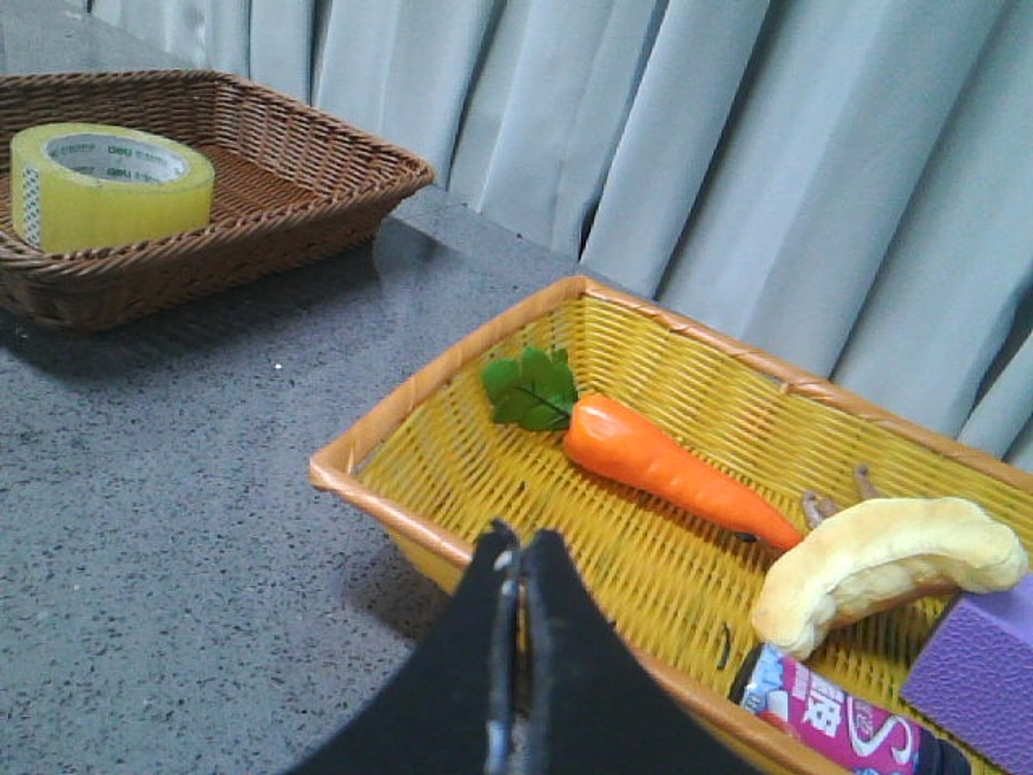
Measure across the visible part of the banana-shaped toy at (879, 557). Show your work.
True span: about 5.0 cm
Edges: (860, 502), (895, 604)
Span in the image = sqrt((895 - 860)^2 + (604 - 502)^2) = 108 px
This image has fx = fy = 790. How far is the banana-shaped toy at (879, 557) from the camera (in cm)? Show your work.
Distance from the camera = focal length * true span / span in the image = 790 * 5.0 / 108 = 36.6 cm
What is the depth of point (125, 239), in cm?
45.4
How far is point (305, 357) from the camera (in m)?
0.47
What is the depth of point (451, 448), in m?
0.38
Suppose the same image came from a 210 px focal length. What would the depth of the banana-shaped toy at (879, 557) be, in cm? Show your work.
Distance from the camera = focal length * true span / span in the image = 210 * 5.0 / 108 = 9.7 cm
